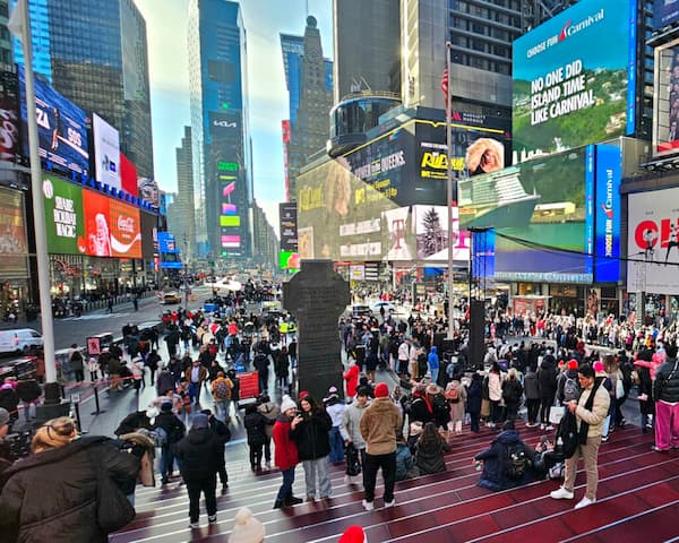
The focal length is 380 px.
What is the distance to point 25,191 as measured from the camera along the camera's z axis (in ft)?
106

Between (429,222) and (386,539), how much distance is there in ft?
152

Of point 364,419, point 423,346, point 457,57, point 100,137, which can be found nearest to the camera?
point 364,419

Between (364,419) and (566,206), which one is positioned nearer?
(364,419)

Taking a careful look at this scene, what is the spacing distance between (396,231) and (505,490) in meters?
48.1

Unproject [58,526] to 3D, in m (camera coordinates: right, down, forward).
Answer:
(-1.68, 1.52, 2.27)

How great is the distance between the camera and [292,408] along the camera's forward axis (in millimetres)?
4996

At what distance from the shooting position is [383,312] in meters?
25.3

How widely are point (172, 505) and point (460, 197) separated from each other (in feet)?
127

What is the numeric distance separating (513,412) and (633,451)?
2151 mm

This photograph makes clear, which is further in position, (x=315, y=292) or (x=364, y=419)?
(x=315, y=292)

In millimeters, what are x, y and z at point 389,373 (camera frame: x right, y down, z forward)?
(1922, 3910, 14547)

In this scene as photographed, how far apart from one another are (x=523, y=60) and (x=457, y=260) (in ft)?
72.2

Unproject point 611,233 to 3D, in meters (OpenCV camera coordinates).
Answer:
(18.56, -2.59, 25.98)

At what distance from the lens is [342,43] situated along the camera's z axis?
3046 inches

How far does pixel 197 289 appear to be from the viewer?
66.6 metres

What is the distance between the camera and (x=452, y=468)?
5.79m

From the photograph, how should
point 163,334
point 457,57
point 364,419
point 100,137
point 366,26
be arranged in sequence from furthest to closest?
point 366,26
point 457,57
point 100,137
point 163,334
point 364,419

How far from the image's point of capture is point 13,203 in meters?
30.7

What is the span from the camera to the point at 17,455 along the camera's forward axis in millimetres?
5406

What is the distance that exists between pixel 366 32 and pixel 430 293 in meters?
61.4

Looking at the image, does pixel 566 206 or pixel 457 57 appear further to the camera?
pixel 457 57

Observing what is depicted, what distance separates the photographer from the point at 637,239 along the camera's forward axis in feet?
80.8
